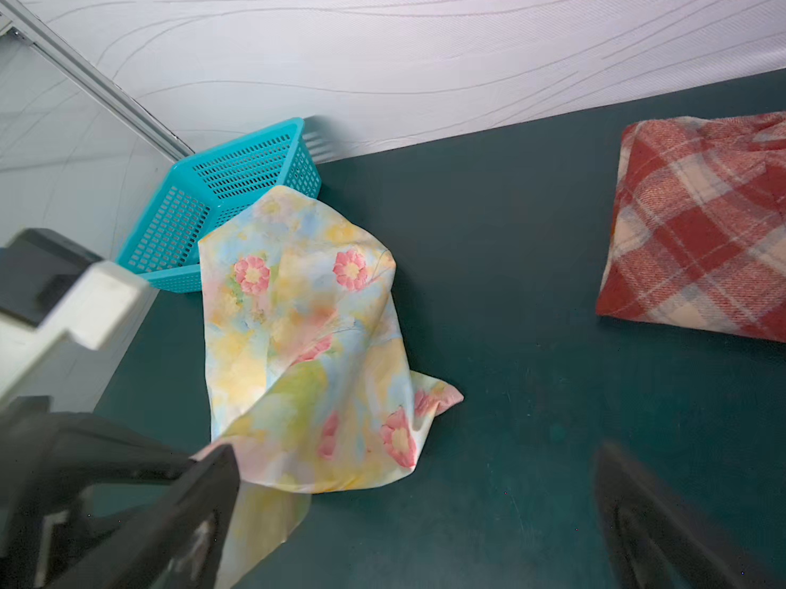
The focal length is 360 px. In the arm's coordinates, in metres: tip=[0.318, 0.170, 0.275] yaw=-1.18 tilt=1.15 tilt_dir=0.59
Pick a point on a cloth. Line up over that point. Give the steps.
Cloth: at (759, 244)
Going straight down, the gripper lands at: (544, 518)
Error right in the picture: about 0.210 m
Error up in the picture: about 0.163 m
Picture right, in the arm's axes = (cos(yaw), sin(yaw)) = (cos(-1.18), sin(-1.18)) = (0.381, -0.925)
Picture up, in the arm's axes = (-sin(yaw), cos(yaw)) = (0.925, 0.381)
Move = error right * picture right + error up * picture up = 0.210 * (0.381, -0.925) + 0.163 * (0.925, 0.381) = (0.231, -0.132) m
New position = tip + move = (0.318, 0.170) + (0.231, -0.132) = (0.549, 0.038) m
Length of the move = sqrt(0.231^2 + (-0.132)^2) = 0.266 m
Lined up before the move (within 0.02 m)? 0.266 >= 0.02, so no
